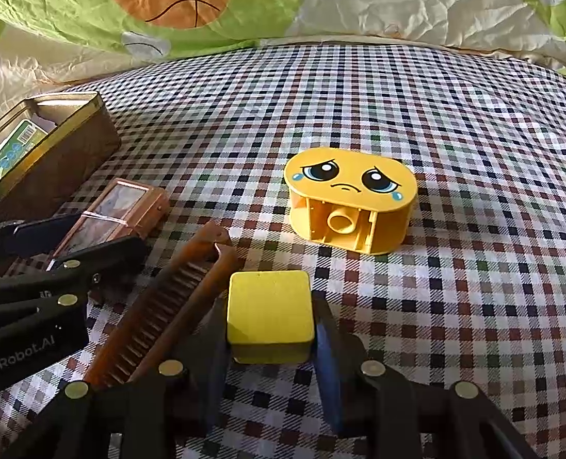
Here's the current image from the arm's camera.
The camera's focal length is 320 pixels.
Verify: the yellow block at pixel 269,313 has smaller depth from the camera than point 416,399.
No

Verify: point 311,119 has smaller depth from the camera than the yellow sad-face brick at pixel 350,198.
No

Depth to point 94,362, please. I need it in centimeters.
Approx. 10.6 cm

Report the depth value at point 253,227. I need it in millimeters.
Approx. 166 mm

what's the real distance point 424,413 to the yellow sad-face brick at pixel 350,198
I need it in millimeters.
Approx. 89 mm

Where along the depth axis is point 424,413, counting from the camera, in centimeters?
Approx. 6.3 cm

